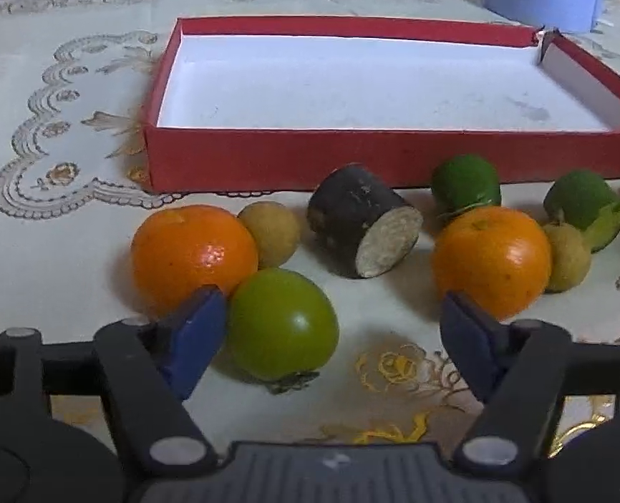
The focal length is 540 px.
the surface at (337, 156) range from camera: 24.1 cm
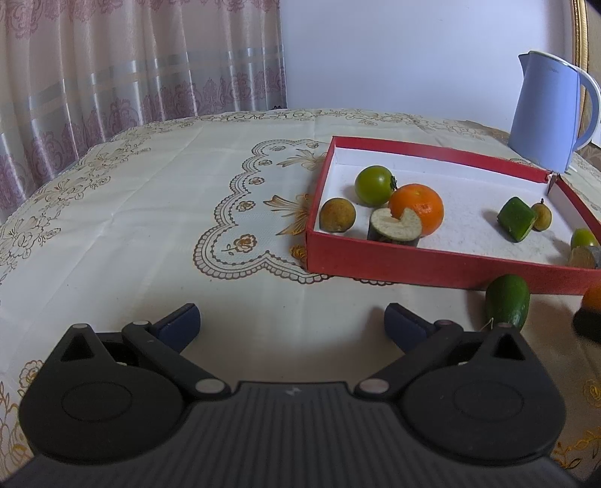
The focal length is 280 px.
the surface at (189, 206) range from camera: 26.0 cm
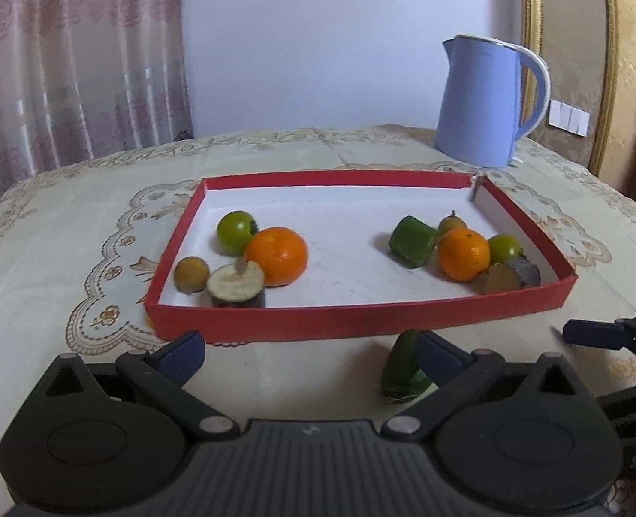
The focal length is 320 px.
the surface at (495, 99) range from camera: 42.8 cm
